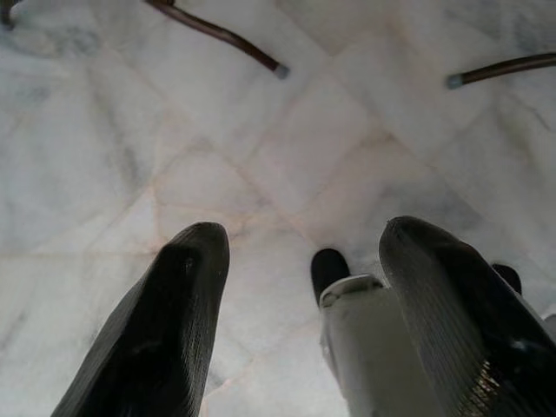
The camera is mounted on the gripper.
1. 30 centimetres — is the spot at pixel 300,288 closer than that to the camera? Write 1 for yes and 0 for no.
0
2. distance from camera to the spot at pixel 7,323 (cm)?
It's about 71.9 centimetres away.
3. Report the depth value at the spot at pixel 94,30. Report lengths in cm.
It's about 79.6 centimetres away.
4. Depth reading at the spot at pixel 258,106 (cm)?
Approximately 70.7 centimetres.
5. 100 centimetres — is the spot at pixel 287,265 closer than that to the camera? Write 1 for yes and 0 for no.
1
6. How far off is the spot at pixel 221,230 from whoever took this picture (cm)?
The camera is 9.9 centimetres from the spot at pixel 221,230.
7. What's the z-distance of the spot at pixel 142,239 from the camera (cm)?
I'd say 70.3 centimetres.
